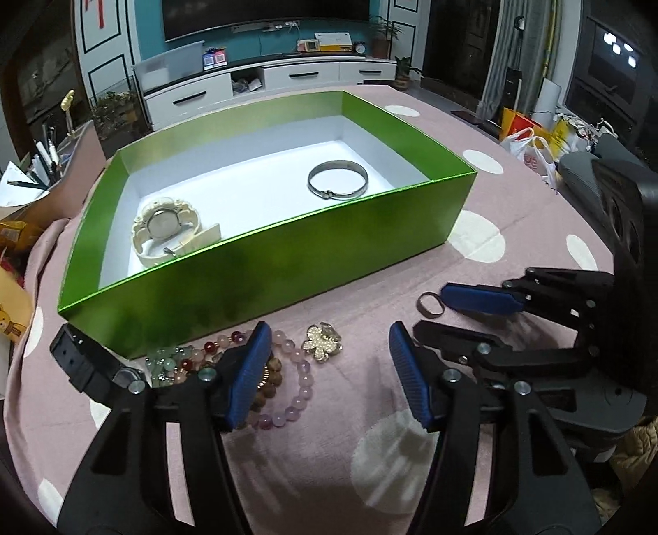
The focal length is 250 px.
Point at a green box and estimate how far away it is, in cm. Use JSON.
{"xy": [288, 264], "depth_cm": 13.0}
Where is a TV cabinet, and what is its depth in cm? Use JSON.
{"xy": [267, 78], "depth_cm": 139.8}
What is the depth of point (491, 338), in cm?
10.6
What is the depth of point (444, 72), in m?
2.112
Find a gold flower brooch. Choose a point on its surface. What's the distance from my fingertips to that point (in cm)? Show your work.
Where the fingertips would meet: at (328, 327), depth ≈ 13.1 cm
Gold flower brooch: at (322, 343), depth ≈ 14.2 cm
Ahead = object depth - fingertip depth = 14.2 - 13.1 = 1.1 cm
Right of the fingertips ≈ -0.4 cm
Down from the fingertips ≈ 1.3 cm
Straight-line distance = sqrt(ahead^2 + right^2 + down^2) = sqrt(1.1^2 + (-0.4)^2 + 1.3^2) = 1.7 cm
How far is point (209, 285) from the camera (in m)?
0.116
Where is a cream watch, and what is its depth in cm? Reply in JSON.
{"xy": [166, 229], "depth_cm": 18.5}
